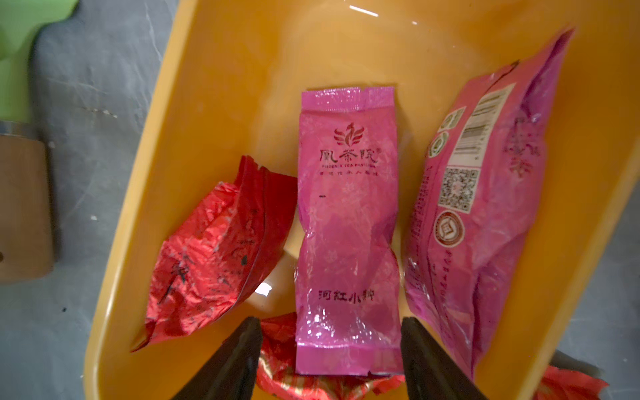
how much further forward from the fingertips to the magenta tea bag at pixel (347, 278)
Answer:
around 1.3 centimeters
Left of the end effector or right of it, where's the red sachet at pixel (221, 253)?
Answer:
left
In the wrist cam view, is the red sachet at pixel (221, 253) up or down from where the gripper points, and by how much?
Answer:
up by 2.7 centimeters
Please estimate how far the red sachet at pixel (221, 253) lies ahead of the gripper tips along its pointing axis.
Answer:
around 1.3 centimeters
Alignment to the magenta tea bag at pixel (347, 278), two components please: lateral and vertical.
Answer:
right by 0.9 centimeters, up by 1.4 centimeters
